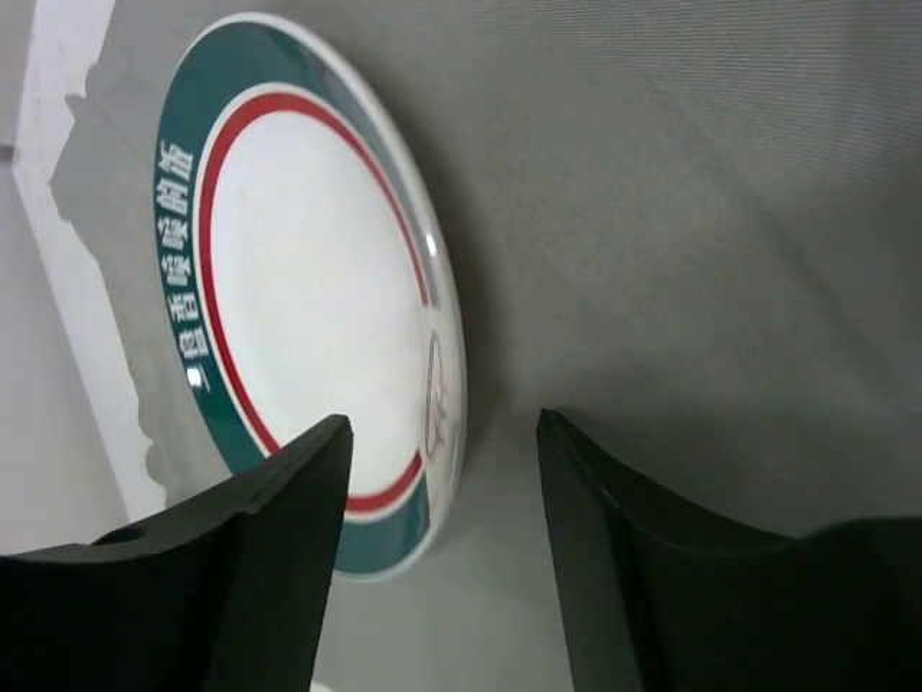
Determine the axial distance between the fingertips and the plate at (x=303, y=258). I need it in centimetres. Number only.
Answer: 8.7
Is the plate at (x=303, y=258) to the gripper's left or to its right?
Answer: left
